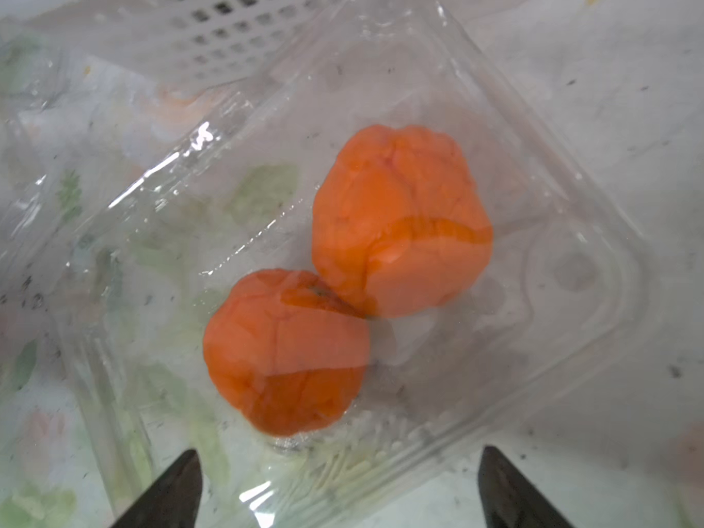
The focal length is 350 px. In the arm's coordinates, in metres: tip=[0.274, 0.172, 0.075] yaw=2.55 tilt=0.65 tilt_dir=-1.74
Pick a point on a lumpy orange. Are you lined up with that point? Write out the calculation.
Lumpy orange: at (403, 233)
Spot straight below the gripper: (382, 403)
Gap right in the picture ≈ 0.016 m
Gap up in the picture ≈ 0.062 m
Picture right, in the arm's axes = (cos(yaw), sin(yaw)) = (cos(2.55), sin(2.55)) = (-0.830, 0.558)
Picture up, in the arm's axes = (-sin(yaw), cos(yaw)) = (-0.558, -0.830)
Move = gap right * picture right + gap up * picture up = 0.016 * (-0.830, 0.558) + 0.062 * (-0.558, -0.830) = (-0.048, -0.043) m
Goal = tip + move = (0.274, 0.172) + (-0.048, -0.043) = (0.226, 0.129) m
Distance to move = sqrt((-0.048)^2 + (-0.043)^2) = 0.064 m
Lined up (within 0.02 m)? 0.064 >= 0.02, so no
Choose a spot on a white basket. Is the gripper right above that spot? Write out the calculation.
White basket: at (189, 22)
Spot straight below the gripper: (382, 403)
Gap right in the picture ≈ -0.065 m
Gap up in the picture ≈ 0.143 m
Picture right, in the arm's axes = (cos(yaw), sin(yaw)) = (cos(2.55), sin(2.55)) = (-0.830, 0.558)
Picture up, in the arm's axes = (-sin(yaw), cos(yaw)) = (-0.558, -0.830)
Move = gap right * picture right + gap up * picture up = -0.065 * (-0.830, 0.558) + 0.143 * (-0.558, -0.830) = (-0.026, -0.155) m
Goal = tip + move = (0.274, 0.172) + (-0.026, -0.155) = (0.248, 0.017) m
Distance to move = sqrt((-0.026)^2 + (-0.155)^2) = 0.157 m
Lined up (within 0.02 m)? 0.157 >= 0.02, so no
